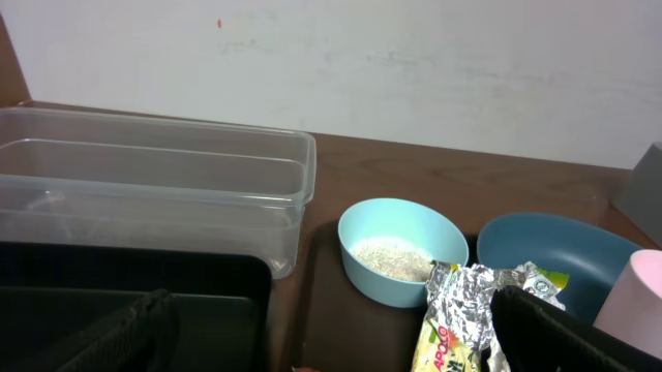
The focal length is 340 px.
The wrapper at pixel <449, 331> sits 17.8 centimetres from the gripper's fingertips.
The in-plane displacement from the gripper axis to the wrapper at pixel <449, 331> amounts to 8.3 centimetres right and 12.5 centimetres down.
